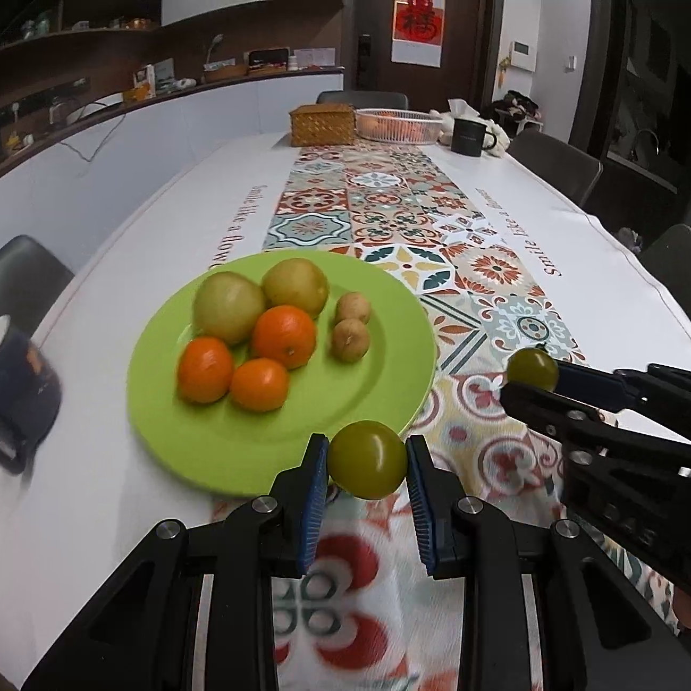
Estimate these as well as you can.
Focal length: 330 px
Q1. how wide the green tomato located at (365,459) is?
A1. Maybe 1.1 inches.

Q2. How long would a straight line from the green tomato located at (365,459) to the green plate located at (221,447) be?
A2. approx 4.1 inches

